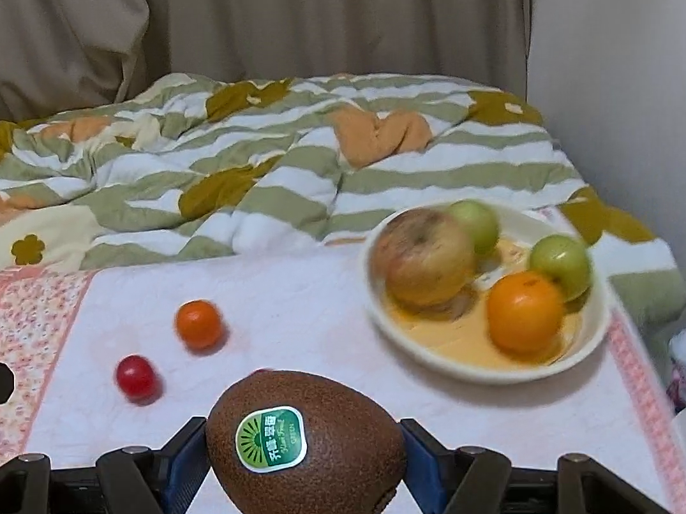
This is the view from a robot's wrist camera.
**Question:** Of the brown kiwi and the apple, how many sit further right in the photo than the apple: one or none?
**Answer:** none

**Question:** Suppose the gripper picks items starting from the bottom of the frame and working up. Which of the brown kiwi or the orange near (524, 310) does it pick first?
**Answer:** the brown kiwi

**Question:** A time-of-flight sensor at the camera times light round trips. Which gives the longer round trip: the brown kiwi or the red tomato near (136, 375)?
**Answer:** the red tomato

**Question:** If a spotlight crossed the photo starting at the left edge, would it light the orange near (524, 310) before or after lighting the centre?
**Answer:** after

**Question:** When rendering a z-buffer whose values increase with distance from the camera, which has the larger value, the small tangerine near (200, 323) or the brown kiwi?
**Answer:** the small tangerine

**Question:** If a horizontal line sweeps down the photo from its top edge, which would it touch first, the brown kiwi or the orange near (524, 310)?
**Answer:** the orange

